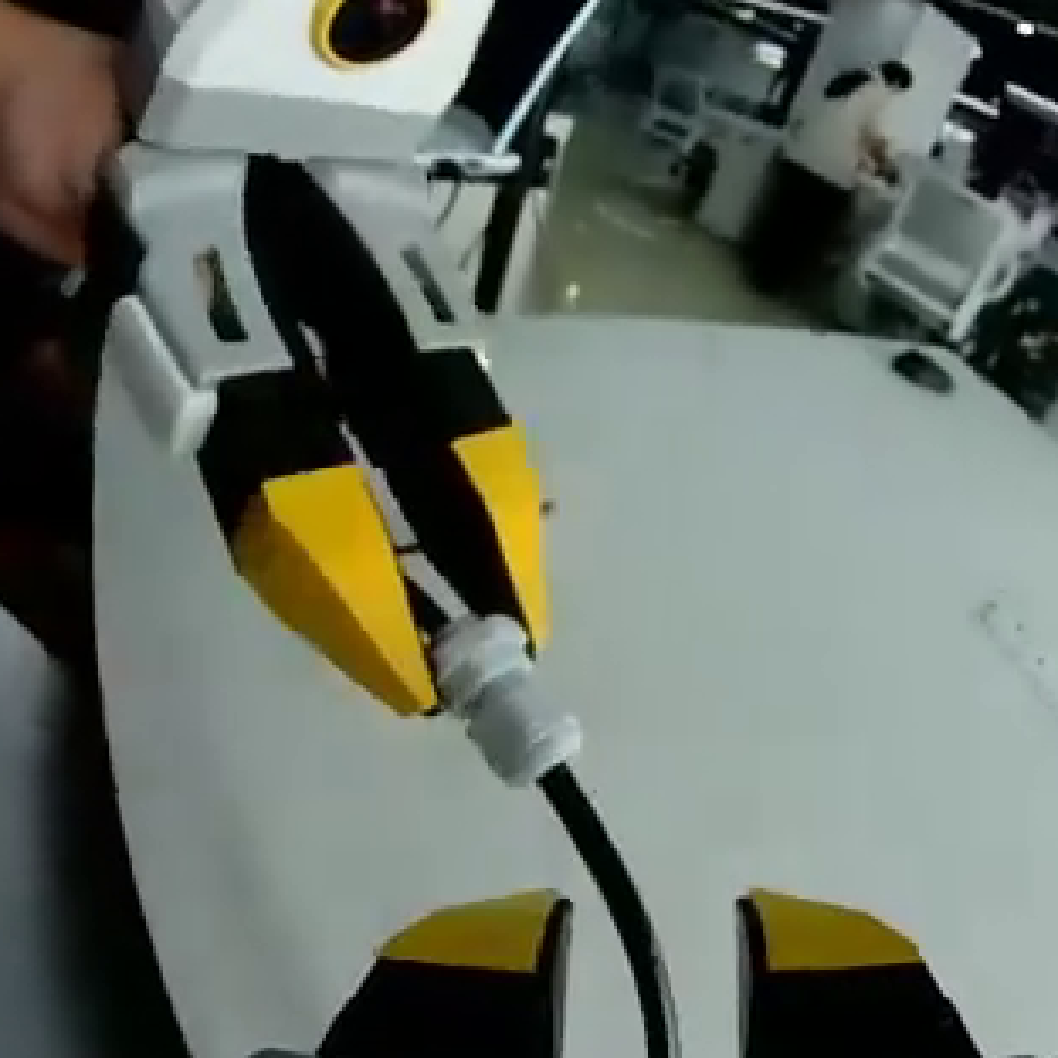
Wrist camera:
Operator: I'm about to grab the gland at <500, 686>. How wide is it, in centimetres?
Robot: Somewhere near 1.6 centimetres.
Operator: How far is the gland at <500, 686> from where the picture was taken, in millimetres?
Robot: Somewhere near 125 millimetres.
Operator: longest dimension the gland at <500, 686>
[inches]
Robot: 1.3 inches end to end.
